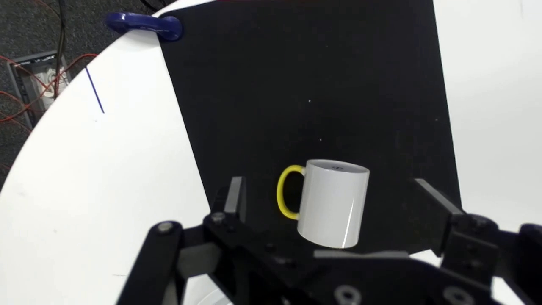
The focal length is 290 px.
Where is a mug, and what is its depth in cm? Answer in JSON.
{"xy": [333, 203], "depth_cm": 34.9}
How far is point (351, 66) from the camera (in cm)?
40.0
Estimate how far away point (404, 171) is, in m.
0.428
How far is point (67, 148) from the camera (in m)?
0.404
